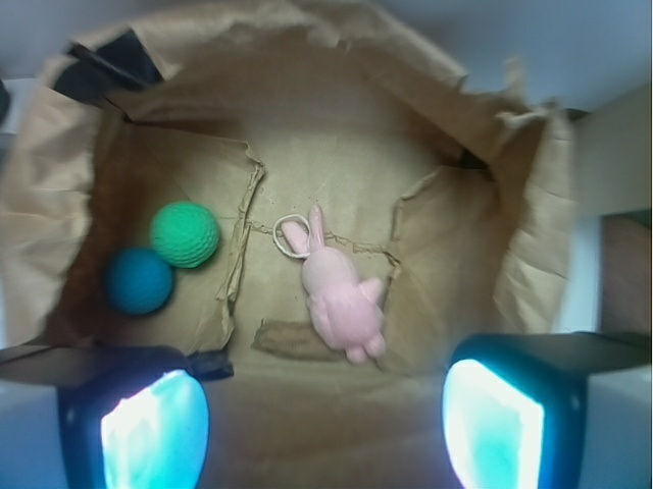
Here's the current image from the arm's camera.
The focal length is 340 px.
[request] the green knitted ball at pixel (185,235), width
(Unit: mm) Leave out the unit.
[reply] 40
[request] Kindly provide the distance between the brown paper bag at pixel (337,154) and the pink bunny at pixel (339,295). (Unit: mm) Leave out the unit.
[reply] 102
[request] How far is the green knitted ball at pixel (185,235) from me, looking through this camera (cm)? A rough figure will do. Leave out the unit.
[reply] 19
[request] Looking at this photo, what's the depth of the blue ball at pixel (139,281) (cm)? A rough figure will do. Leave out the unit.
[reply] 19
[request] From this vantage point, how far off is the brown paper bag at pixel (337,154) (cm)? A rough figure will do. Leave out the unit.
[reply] 24
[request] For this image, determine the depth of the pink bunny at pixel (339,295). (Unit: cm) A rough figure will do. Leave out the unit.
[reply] 20
